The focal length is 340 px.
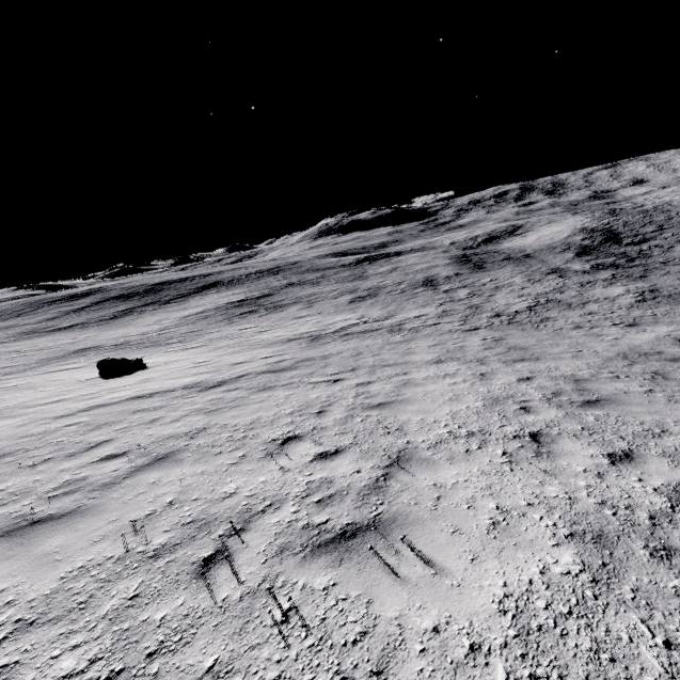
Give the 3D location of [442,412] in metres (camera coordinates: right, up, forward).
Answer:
(2.04, -1.44, 6.77)

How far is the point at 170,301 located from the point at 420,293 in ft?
133

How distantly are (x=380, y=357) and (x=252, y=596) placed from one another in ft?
34.5

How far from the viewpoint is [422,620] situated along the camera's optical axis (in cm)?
256

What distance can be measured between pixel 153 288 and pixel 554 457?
74933mm

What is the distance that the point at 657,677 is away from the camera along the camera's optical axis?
6.71ft

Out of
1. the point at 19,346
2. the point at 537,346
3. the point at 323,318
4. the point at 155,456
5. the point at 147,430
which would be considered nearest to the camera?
the point at 155,456

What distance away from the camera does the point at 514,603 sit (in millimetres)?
2609

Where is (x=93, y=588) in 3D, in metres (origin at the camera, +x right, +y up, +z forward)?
(-2.35, -2.37, 3.26)

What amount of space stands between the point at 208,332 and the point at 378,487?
2623 cm

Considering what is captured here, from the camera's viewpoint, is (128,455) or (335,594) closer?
(335,594)

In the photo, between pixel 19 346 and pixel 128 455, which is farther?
pixel 19 346

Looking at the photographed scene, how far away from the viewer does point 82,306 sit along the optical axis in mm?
59484

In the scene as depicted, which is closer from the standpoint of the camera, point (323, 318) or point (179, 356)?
point (179, 356)

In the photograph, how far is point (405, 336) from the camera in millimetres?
17134

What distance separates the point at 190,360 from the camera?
17375 mm

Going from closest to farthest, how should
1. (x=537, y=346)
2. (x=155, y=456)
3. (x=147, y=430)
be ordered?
(x=155, y=456)
(x=147, y=430)
(x=537, y=346)

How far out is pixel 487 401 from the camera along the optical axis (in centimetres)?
712

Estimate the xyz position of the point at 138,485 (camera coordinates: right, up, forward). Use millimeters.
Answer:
(-3037, -2187, 5152)

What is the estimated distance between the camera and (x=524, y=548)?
313 cm

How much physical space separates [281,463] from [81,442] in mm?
5010

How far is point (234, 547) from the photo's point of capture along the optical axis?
3605mm

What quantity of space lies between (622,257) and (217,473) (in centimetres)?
4366
